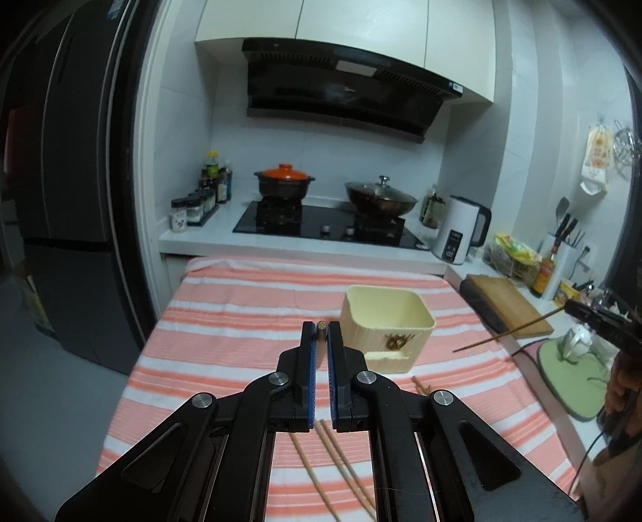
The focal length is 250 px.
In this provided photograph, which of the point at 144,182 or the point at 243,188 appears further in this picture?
the point at 243,188

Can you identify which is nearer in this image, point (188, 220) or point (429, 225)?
point (188, 220)

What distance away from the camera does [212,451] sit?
0.165ft

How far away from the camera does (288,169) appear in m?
0.941

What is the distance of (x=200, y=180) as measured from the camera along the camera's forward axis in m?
1.006

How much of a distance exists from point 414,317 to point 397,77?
3.003ft

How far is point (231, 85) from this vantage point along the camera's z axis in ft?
3.115

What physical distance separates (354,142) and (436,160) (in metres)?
0.502

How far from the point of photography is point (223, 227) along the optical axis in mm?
855

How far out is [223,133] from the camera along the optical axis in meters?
1.070

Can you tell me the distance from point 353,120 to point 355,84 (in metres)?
0.253

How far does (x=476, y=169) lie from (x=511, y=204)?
236 mm

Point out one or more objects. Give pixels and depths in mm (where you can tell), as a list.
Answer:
- peach-and-white striped cloth [248, 297]: 607 mm
- wooden chopstick [320, 326]

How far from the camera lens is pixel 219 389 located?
14.38 inches

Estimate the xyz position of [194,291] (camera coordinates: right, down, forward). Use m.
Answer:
(-0.325, 0.069, 0.592)

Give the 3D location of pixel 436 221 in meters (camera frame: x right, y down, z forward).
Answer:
(0.656, -0.243, 1.259)

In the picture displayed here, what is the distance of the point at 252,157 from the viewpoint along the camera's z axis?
1.152 meters

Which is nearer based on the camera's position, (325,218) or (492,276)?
(492,276)
